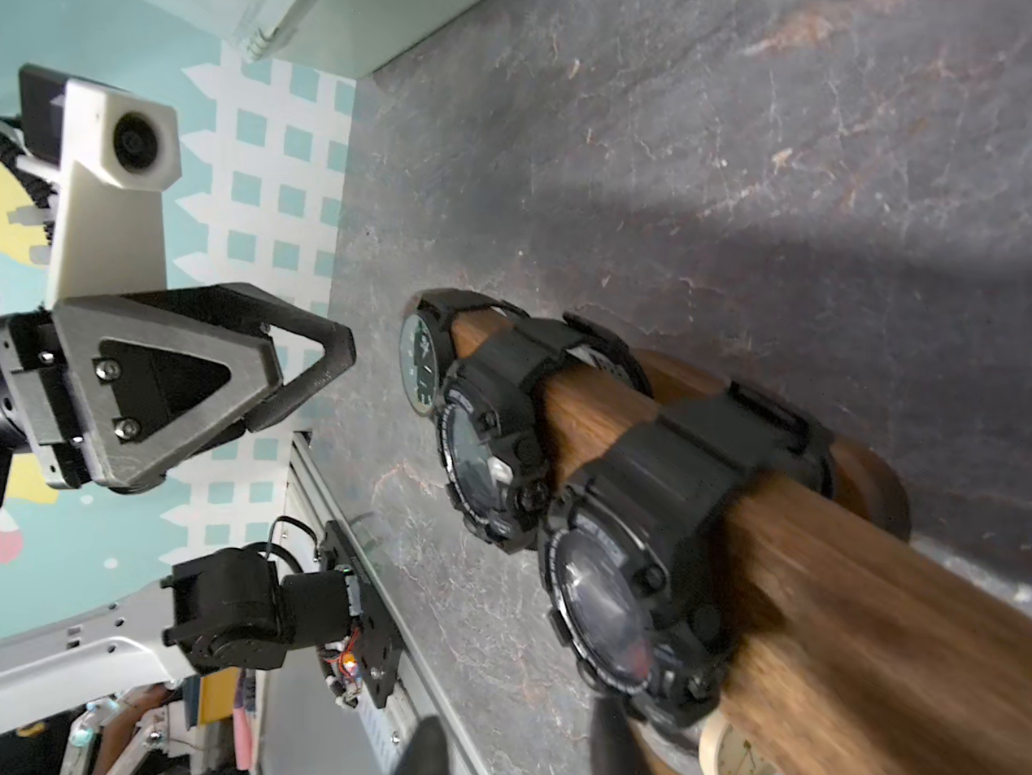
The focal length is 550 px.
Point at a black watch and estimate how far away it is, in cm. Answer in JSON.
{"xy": [634, 512], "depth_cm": 11.4}
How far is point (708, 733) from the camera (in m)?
0.18
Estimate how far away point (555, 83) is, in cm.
30.0
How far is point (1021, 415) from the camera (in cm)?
14.1
